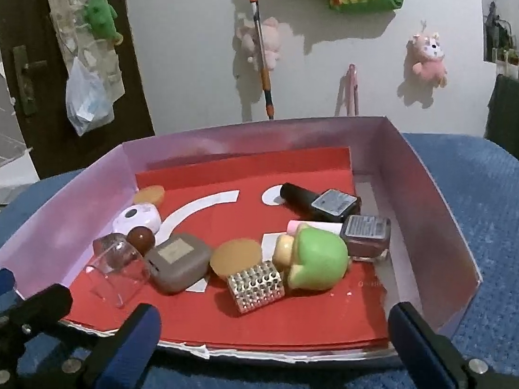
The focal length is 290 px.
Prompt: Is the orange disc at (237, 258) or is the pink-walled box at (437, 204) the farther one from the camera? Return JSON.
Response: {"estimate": "orange disc"}

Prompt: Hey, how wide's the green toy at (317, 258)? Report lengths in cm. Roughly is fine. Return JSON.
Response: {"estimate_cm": 5}

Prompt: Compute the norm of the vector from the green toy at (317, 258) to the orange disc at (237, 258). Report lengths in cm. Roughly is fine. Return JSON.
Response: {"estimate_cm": 6}

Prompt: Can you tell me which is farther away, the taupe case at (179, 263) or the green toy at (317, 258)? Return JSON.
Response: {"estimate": "taupe case"}

